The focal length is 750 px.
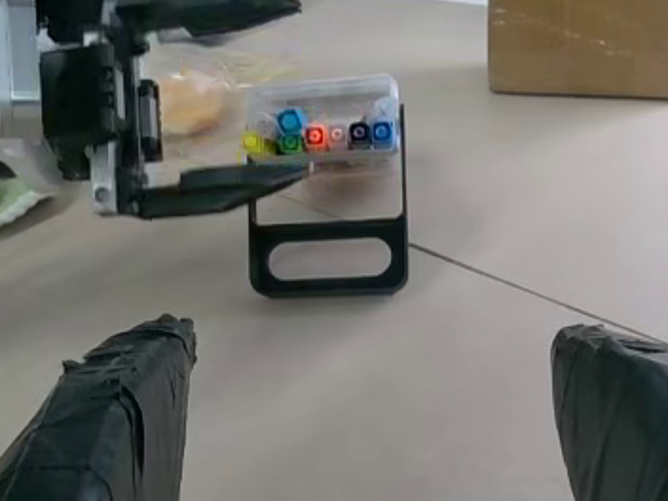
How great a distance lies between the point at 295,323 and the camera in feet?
1.162

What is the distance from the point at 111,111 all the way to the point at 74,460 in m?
0.251

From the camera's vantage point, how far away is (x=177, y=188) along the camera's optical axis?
0.321 meters

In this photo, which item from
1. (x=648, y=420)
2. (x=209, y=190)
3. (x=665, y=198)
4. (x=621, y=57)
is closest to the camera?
(x=648, y=420)

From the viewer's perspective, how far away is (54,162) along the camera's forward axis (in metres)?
0.316

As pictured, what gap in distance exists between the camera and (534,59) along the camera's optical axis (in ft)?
1.703

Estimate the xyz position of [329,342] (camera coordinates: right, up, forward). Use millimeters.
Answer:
(-2, -42, 338)

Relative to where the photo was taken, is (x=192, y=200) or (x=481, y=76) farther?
(x=481, y=76)

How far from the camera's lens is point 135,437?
70 mm

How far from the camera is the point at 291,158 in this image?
1.155 feet

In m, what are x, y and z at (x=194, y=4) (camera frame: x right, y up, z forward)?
(-0.059, 0.104, 0.319)

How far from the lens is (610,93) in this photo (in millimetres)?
516

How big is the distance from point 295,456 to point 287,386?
42 millimetres

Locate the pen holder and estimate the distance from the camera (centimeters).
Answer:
[329, 204], 44.0 centimeters

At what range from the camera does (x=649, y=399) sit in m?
0.075

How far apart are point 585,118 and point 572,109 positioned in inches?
0.65

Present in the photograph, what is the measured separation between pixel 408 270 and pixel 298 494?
14.9cm

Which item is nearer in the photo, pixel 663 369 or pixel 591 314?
pixel 663 369
